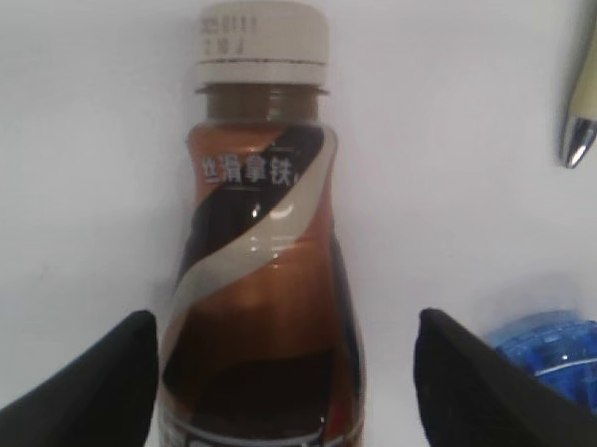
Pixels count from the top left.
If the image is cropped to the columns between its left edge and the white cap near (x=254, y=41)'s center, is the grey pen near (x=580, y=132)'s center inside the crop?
No

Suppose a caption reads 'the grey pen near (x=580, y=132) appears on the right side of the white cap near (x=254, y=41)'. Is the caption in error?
No

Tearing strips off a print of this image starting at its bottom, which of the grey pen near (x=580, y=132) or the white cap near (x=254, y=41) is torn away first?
The grey pen

